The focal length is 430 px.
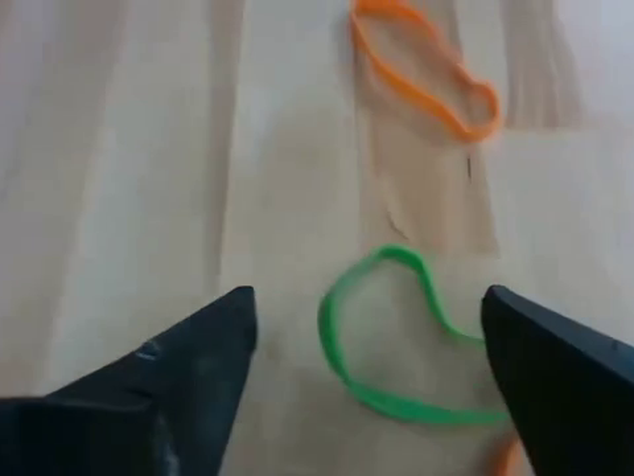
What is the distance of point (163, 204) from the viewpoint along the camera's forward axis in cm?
13.7

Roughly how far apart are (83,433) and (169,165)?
11.1 centimetres

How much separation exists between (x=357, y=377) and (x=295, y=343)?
19 millimetres

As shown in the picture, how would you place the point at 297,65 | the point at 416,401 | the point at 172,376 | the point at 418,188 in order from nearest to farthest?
the point at 172,376
the point at 416,401
the point at 418,188
the point at 297,65

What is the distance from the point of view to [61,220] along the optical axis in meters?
0.135

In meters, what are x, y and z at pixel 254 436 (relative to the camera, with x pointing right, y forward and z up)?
(-0.016, 0.111, -0.051)

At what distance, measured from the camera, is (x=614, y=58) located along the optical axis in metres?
0.162

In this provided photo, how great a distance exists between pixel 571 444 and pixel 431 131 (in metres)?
0.106

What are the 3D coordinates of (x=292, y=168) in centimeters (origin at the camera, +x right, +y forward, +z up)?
(-0.8, 14.2, 2.3)

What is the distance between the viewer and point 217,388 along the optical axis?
0.080 meters

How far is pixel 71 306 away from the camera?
0.125 m

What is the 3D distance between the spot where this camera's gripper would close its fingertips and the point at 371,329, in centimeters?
1.5

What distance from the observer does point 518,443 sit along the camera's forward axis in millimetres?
110

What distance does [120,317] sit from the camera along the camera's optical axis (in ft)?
0.404

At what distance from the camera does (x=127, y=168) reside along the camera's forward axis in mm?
142

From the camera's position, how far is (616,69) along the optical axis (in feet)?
0.523

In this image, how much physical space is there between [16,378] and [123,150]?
0.243 feet

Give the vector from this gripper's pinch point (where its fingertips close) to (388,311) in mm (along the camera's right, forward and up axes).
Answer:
(5, 15, -3)

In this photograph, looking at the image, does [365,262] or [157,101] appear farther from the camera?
[157,101]

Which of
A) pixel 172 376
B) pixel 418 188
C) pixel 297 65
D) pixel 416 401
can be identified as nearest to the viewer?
pixel 172 376

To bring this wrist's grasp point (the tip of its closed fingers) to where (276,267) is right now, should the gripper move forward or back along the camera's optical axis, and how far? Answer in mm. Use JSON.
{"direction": "forward", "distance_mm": 20}

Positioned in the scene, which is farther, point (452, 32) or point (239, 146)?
point (452, 32)

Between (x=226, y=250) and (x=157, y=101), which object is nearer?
(x=226, y=250)

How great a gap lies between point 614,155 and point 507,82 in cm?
4.6

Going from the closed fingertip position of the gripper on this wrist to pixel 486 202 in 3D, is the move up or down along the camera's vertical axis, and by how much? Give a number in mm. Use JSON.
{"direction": "up", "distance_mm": 30}

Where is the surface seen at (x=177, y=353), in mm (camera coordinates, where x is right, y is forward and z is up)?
(-22, 70, -19)

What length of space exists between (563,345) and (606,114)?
119mm
